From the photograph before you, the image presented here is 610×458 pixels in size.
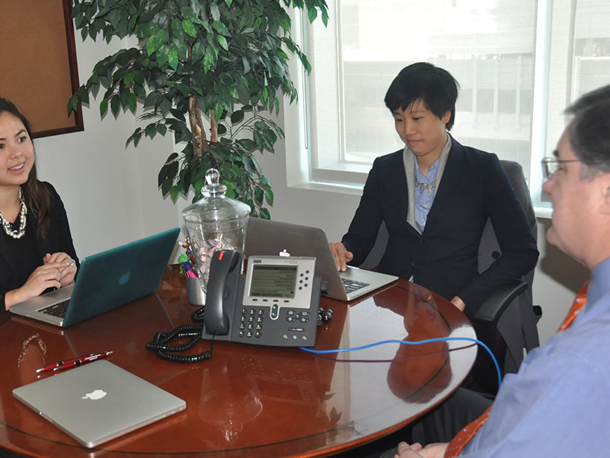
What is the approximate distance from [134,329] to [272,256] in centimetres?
44

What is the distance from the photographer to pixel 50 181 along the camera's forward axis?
3.52 metres

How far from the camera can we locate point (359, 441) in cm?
127

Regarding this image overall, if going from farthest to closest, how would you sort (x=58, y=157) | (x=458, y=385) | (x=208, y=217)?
(x=58, y=157)
(x=208, y=217)
(x=458, y=385)

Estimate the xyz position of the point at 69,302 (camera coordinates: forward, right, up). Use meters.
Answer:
(1.95, -0.69, -0.21)

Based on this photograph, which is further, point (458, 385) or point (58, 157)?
point (58, 157)

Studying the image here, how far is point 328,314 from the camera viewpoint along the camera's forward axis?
71.4 inches

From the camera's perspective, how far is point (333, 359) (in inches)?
62.6

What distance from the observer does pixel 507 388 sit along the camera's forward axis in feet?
3.60

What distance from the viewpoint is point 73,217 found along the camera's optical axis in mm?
3690

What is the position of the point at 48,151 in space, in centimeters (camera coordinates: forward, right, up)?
(349, -135, 41)

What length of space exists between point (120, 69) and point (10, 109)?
0.64 metres

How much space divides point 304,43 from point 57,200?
1.71 m

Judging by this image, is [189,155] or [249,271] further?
[189,155]

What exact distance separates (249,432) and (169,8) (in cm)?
195

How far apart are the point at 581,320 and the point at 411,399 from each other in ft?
1.53

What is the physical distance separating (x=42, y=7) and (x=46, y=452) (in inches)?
107

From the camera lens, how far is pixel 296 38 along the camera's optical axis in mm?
3672

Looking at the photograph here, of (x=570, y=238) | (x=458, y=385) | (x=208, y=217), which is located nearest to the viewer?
(x=570, y=238)

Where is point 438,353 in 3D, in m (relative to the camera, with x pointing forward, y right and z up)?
(1.61, 0.32, -0.30)

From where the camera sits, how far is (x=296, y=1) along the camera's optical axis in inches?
117

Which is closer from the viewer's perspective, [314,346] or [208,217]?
[314,346]

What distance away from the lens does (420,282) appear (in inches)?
97.9
